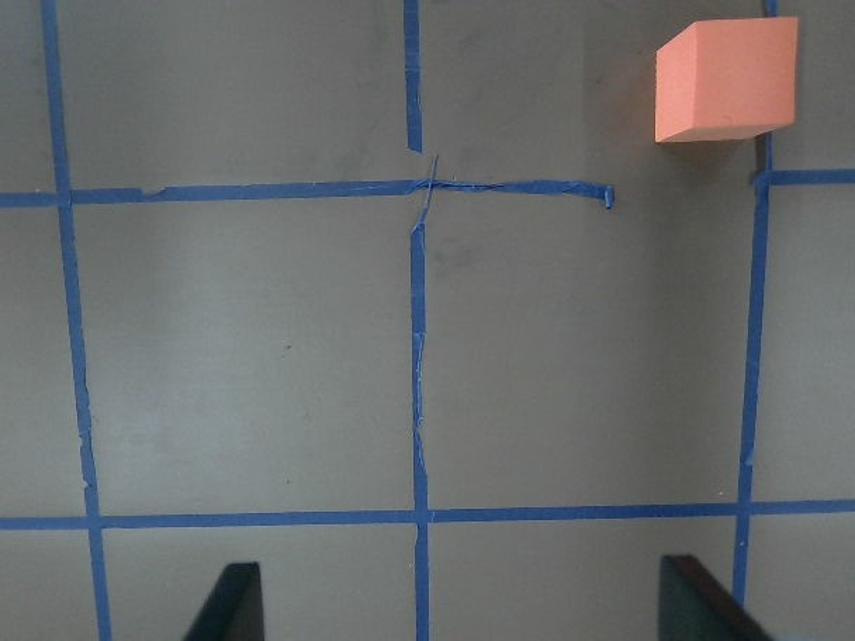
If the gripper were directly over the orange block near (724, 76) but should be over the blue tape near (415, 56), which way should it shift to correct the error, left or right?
Left.

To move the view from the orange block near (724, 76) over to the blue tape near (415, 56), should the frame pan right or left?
Left.

